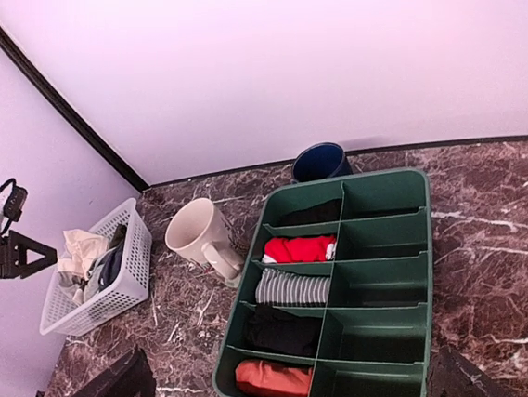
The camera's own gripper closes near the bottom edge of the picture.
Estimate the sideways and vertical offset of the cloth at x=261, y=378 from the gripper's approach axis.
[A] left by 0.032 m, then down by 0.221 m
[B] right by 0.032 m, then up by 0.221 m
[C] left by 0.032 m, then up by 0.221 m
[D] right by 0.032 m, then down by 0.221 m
[A]
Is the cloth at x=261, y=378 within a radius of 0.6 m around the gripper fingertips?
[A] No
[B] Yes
[B]
